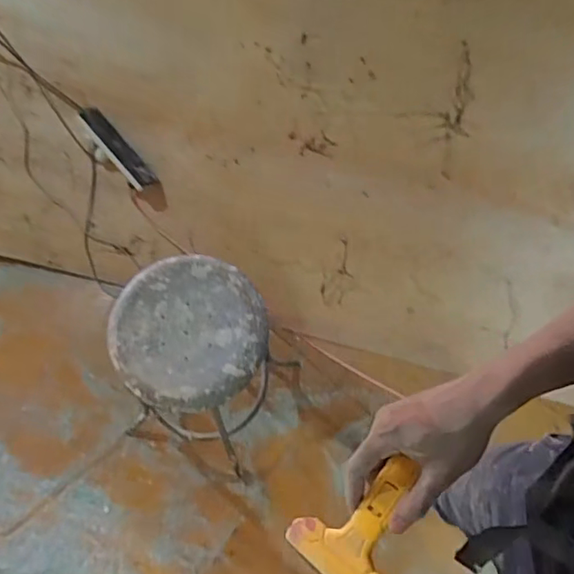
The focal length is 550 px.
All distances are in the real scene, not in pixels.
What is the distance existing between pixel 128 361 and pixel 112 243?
558 mm

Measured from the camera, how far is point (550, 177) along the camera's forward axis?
136.7 cm

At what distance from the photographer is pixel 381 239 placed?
139.2 cm

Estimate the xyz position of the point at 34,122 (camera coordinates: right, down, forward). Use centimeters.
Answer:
(-62.2, -40.6, 136.1)

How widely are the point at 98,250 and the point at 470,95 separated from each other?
1003 mm

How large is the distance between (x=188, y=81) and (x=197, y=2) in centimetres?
17.0

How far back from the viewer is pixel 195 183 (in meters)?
1.381

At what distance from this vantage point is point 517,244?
53.42 inches

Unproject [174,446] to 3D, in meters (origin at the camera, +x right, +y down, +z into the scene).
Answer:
(-0.271, 0.383, 1.325)

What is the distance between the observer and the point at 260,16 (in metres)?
1.230

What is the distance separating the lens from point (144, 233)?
1.403 metres

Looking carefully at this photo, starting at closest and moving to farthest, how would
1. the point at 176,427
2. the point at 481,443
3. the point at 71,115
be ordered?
1. the point at 481,443
2. the point at 176,427
3. the point at 71,115

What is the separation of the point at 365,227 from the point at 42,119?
84.1cm

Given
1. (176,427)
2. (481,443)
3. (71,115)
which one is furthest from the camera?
(71,115)

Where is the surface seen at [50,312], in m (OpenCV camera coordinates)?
(-0.614, 0.067, 1.434)

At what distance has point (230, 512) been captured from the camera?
4.252 feet

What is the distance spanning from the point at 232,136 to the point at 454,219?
593 millimetres

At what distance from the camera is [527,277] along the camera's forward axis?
53.21 inches

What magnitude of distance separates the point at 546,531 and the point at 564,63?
3.892 feet

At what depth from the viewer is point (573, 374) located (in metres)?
0.433

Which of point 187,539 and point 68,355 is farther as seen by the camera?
point 68,355

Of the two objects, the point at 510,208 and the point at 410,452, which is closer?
the point at 410,452

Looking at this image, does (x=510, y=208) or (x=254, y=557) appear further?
(x=510, y=208)
